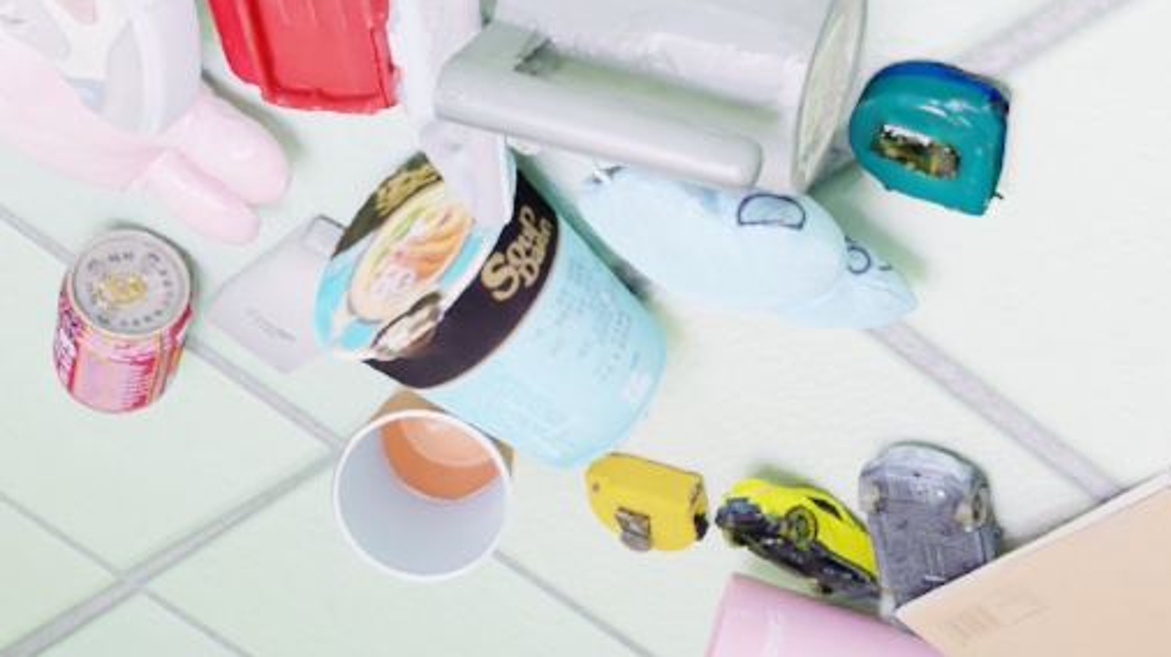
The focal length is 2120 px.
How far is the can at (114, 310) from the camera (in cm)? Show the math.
Edges: (120, 227), (120, 415)
True span ≈ 9.5 cm
Span in pixels = 415 - 227 = 188 px
Depth = focal length · true span / span in pixels = 2120 · 9.5 / 188 = 107.1 cm
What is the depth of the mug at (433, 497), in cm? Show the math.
Edges: (342, 450), (501, 534)
True span ≈ 8.2 cm
Span in pixels = √((501 - 342)² + (534 - 450)²) = 180 px
Depth = focal length · true span / span in pixels = 2120 · 8.2 / 180 = 96.6 cm
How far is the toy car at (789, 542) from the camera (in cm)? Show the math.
Edges: (715, 508), (880, 595)
True span ≈ 8.6 cm
Span in pixels = √((880 - 715)² + (595 - 508)²) = 187 px
Depth = focal length · true span / span in pixels = 2120 · 8.6 / 187 = 97.5 cm
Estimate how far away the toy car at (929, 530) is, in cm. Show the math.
Edges: (896, 442), (896, 620)
True span ≈ 7.8 cm
Span in pixels = 620 - 442 = 178 px
Depth = focal length · true span / span in pixels = 2120 · 7.8 / 178 = 92.9 cm
